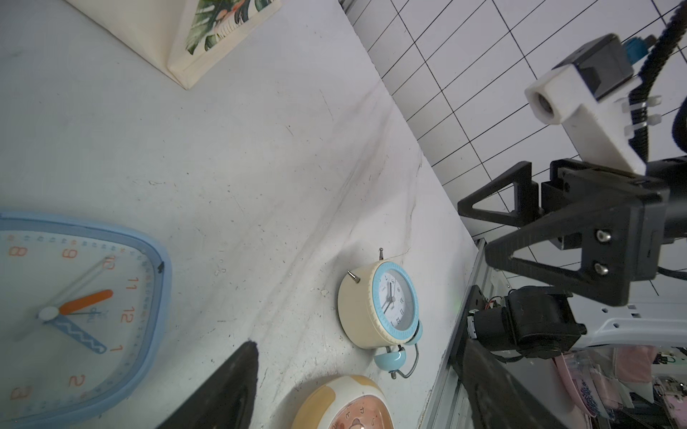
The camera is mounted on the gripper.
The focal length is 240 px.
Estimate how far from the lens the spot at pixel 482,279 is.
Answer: 554 mm
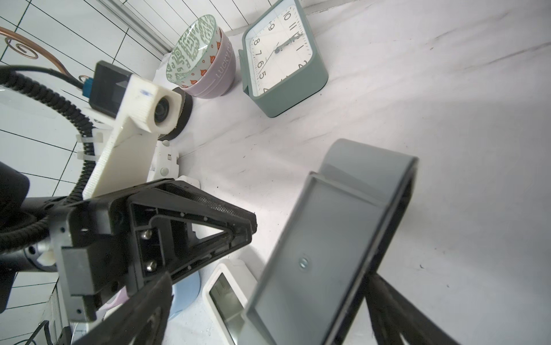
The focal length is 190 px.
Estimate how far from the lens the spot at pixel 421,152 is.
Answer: 172 mm
